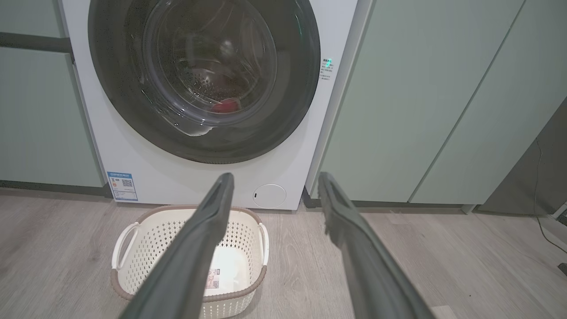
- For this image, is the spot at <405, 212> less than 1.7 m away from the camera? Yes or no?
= Yes
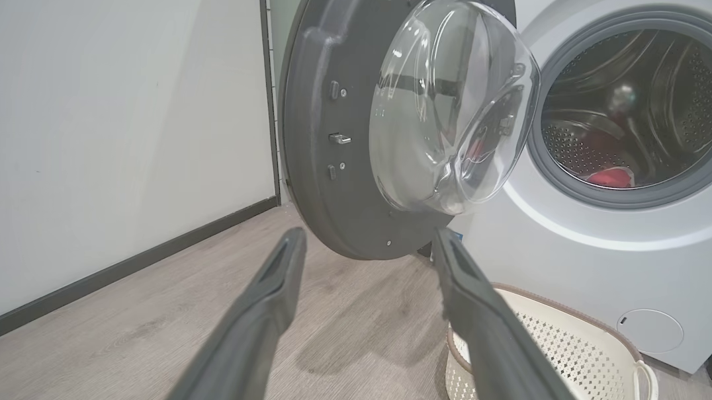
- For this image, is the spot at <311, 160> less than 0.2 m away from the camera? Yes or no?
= No
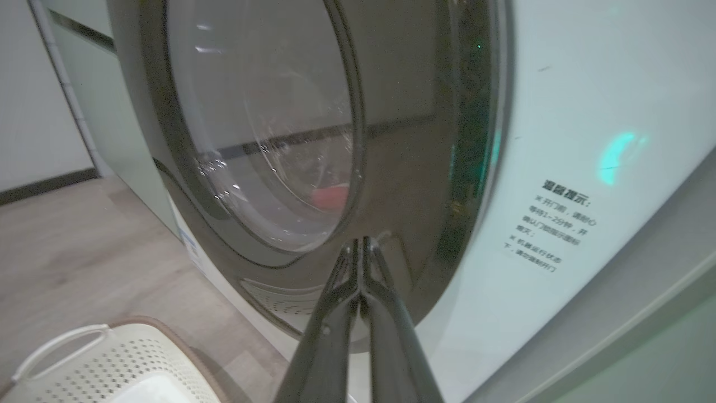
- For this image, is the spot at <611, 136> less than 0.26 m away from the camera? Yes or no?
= Yes
